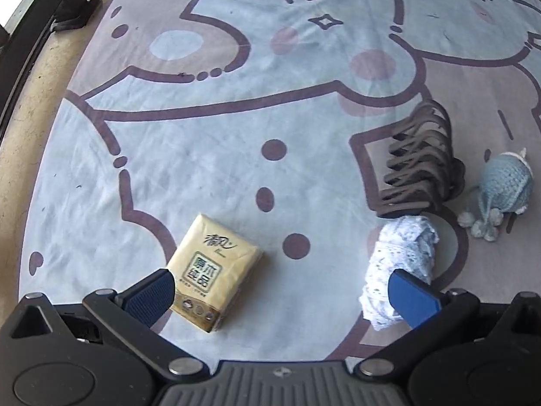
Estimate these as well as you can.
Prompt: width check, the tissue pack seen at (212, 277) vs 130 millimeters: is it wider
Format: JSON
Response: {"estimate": false}

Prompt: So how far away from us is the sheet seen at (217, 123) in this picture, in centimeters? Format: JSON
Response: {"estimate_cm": 28.2}

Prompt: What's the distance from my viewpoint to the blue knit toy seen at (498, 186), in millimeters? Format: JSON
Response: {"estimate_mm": 227}

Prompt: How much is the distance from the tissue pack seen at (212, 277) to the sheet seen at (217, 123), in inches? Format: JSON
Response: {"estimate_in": 5.4}

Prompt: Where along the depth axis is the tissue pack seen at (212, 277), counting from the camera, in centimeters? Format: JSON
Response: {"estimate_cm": 21.9}

